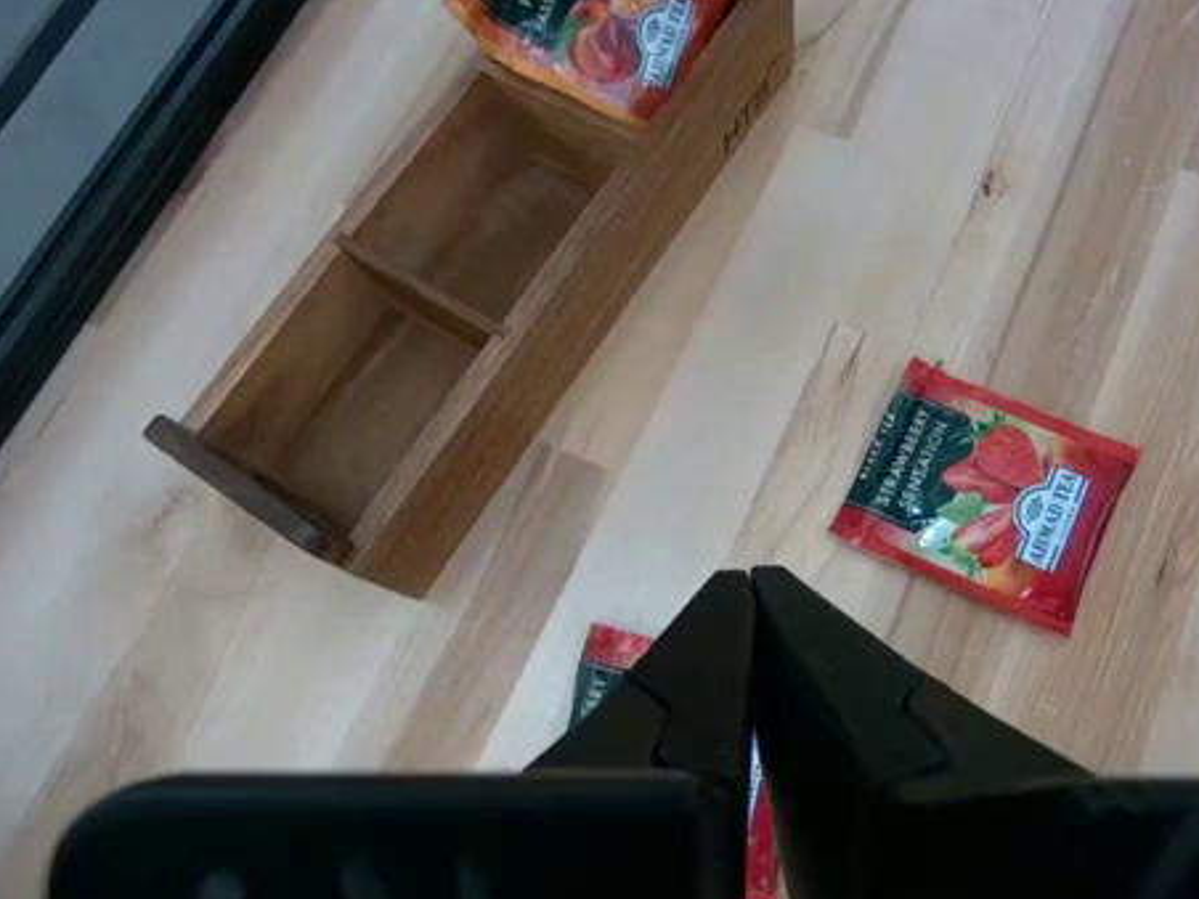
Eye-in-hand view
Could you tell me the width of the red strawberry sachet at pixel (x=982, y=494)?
It's about 73 millimetres across.
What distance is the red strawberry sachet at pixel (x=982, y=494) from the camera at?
It's 266 millimetres away.
